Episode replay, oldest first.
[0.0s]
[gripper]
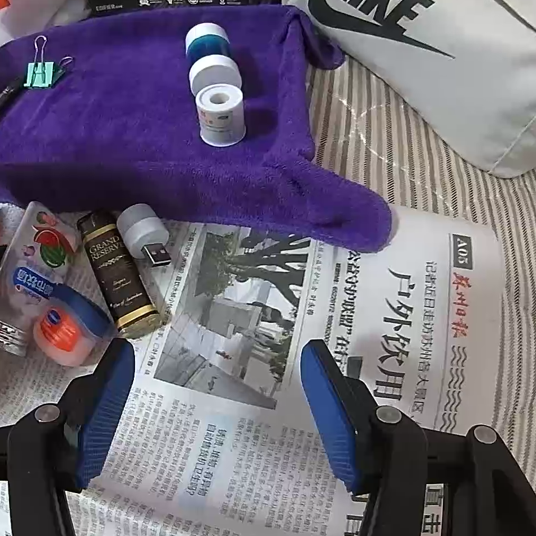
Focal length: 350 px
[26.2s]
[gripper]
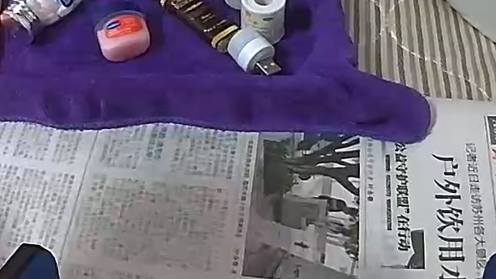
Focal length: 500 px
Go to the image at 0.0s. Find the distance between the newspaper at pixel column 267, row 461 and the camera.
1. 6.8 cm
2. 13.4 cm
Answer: 2
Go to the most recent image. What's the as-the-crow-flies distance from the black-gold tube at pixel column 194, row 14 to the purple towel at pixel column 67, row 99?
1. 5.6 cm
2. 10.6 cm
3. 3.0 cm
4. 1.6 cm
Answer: 2
